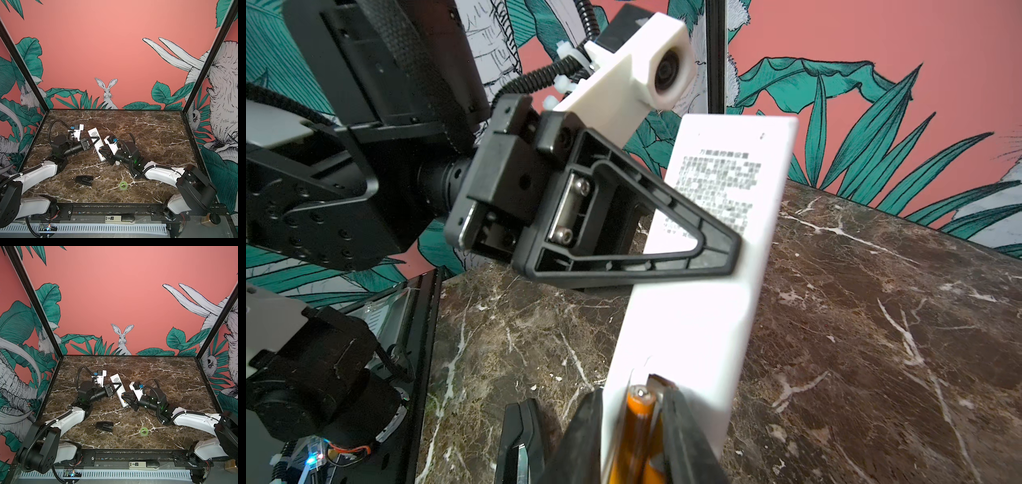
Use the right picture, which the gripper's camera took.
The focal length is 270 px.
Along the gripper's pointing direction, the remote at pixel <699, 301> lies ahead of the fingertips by 2.2 cm.
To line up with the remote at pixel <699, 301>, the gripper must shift right.
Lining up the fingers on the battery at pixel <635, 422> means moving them 0.2 cm right and 0.5 cm down.
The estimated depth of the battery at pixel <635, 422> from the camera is 9.4 cm.
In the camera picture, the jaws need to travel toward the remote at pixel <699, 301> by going up.
